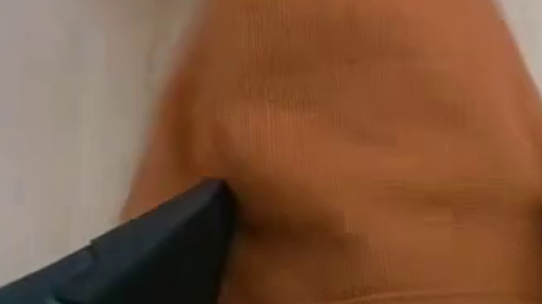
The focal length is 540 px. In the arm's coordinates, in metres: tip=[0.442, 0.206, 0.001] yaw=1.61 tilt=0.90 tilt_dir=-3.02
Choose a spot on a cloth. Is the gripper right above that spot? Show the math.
Cloth: pixel (353, 103)
Where the gripper would land: (398, 199)
Offset right in the image ≈ -0.008 m
Offset up in the image ≈ 0.017 m
Image right, in the arm's axes = (cos(yaw), sin(yaw)) = (cos(1.61), sin(1.61)) = (-0.039, 0.999)
Image up, in the arm's axes = (-sin(yaw), cos(yaw)) = (-0.999, -0.039)
Move = offset right * image right + offset up * image up = -0.008 * (-0.039, 0.999) + 0.017 * (-0.999, -0.039) = (-0.017, -0.009) m
New position = tip + move = (0.442, 0.206) + (-0.017, -0.009) = (0.425, 0.197) m
Distance to move = sqrt((-0.017)^2 + (-0.009)^2) = 0.019 m
Lined up (within 0.02 m)? 0.019 < 0.02, so yes
